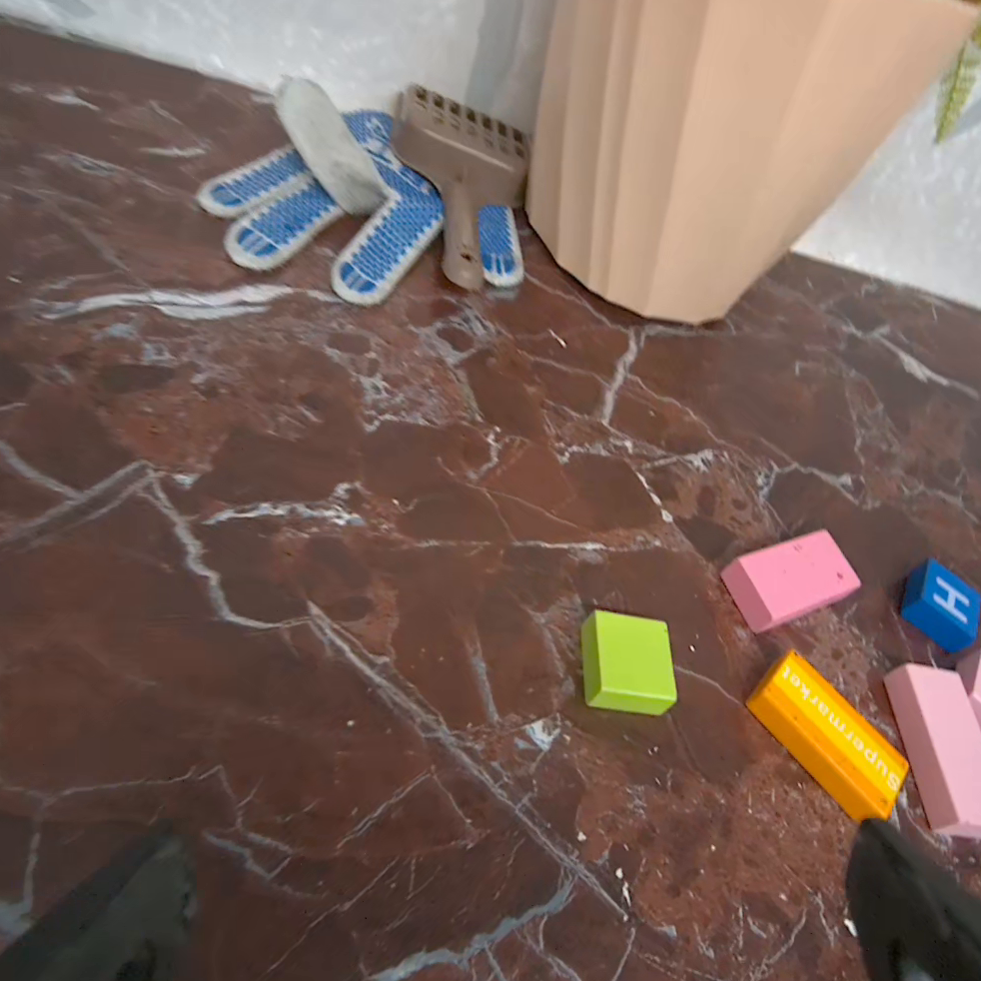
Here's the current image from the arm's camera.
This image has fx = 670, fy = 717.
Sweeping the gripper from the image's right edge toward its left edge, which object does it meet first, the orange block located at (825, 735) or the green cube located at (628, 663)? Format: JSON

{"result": "the orange block"}

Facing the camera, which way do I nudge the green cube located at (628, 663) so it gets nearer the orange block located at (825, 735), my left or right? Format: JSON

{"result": "left"}

